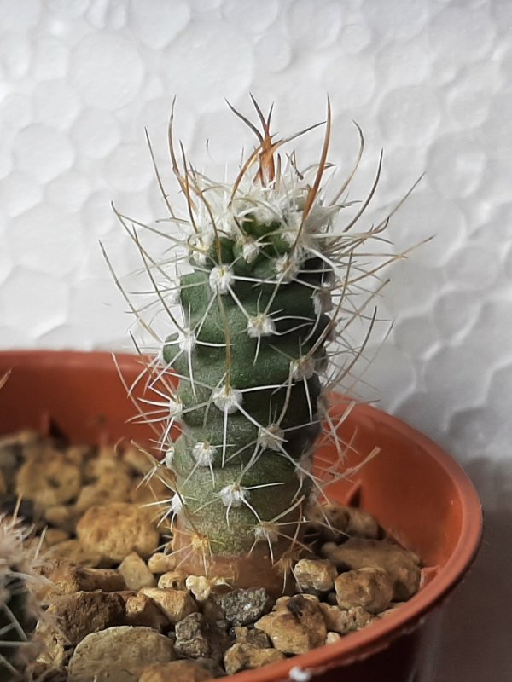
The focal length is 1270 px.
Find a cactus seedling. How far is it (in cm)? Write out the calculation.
Position in the image: (254, 351)
Endpoints: (227, 576), (268, 116)
Size in the image = √((268 − 227)² + (576 − 116)²) = 462 px
Physical size ≈ 4.2 cm
Depth = focal length × physical size / size in the image = 1270 × 4.2 / 462 = 11.5 cm
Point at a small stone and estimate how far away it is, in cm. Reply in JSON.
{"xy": [379, 559], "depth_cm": 12.3}
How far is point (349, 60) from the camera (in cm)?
13.8
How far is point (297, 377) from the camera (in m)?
0.113
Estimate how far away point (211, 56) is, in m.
0.142
